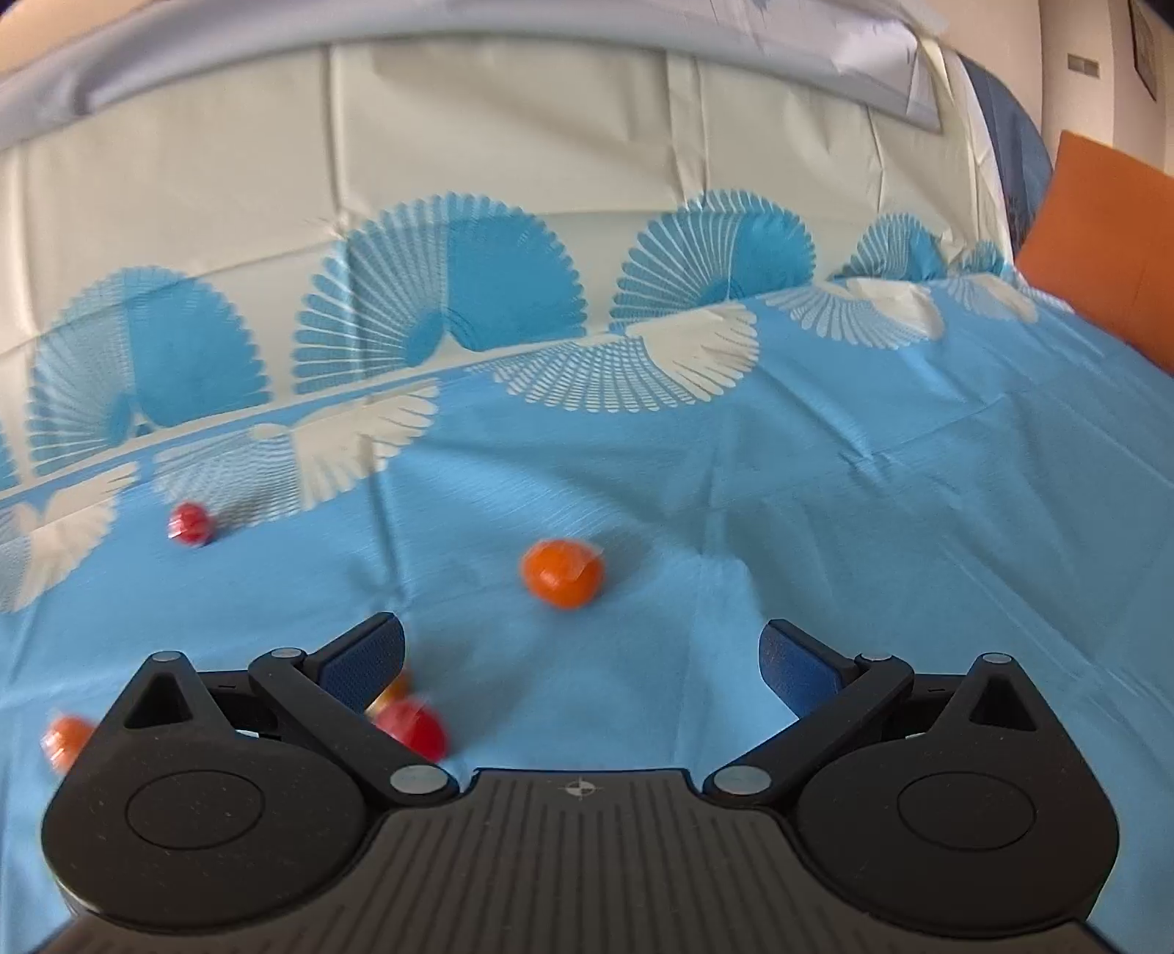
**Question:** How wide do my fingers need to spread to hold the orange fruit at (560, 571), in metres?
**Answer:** A grasp on the orange fruit at (560, 571) requires a jaw opening of about 0.040 metres.

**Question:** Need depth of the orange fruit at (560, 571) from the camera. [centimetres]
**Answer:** The distance between the lens and the orange fruit at (560, 571) is 25.7 centimetres.

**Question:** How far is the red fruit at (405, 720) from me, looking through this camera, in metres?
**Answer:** The red fruit at (405, 720) lies at roughly 0.204 metres from the camera.

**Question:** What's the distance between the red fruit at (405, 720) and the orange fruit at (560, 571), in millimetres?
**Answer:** A straight line from the red fruit at (405, 720) to the orange fruit at (560, 571) would be 99 millimetres long.

